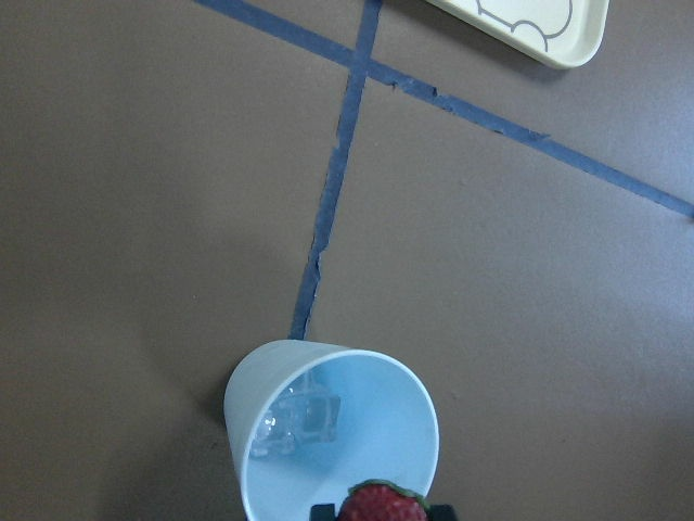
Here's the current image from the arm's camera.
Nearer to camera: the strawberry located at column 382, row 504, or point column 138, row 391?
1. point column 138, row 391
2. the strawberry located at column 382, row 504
2. the strawberry located at column 382, row 504
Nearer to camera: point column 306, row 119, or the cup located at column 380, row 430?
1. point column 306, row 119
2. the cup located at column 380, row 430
2. the cup located at column 380, row 430
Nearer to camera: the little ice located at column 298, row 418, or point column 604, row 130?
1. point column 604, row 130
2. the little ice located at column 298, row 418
2. the little ice located at column 298, row 418
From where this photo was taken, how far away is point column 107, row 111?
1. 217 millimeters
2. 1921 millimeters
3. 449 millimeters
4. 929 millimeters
1. 217 millimeters
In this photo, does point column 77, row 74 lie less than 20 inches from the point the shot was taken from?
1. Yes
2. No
1. Yes
